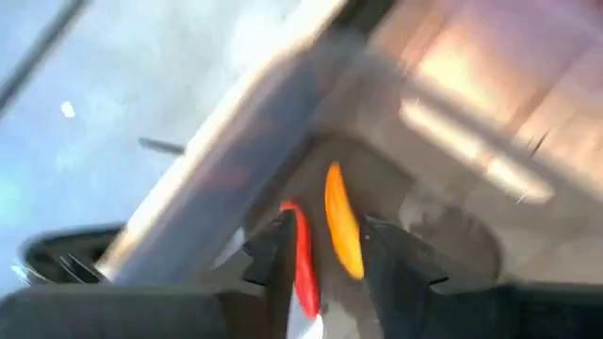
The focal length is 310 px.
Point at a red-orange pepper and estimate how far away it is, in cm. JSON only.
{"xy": [306, 286], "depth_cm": 15.9}
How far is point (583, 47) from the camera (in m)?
0.152
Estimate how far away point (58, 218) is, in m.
1.163
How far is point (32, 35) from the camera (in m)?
1.268
